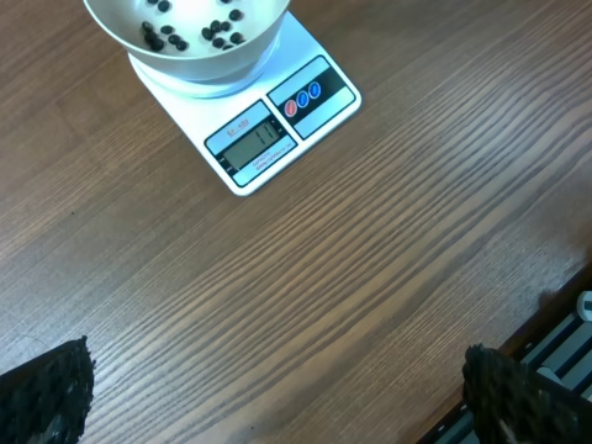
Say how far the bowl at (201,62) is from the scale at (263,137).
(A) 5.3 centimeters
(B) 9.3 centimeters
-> (B) 9.3 centimeters
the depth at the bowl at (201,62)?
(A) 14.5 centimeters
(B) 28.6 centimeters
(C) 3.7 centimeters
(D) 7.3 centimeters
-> (B) 28.6 centimeters
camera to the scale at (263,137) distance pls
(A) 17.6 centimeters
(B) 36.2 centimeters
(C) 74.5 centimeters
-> (B) 36.2 centimeters
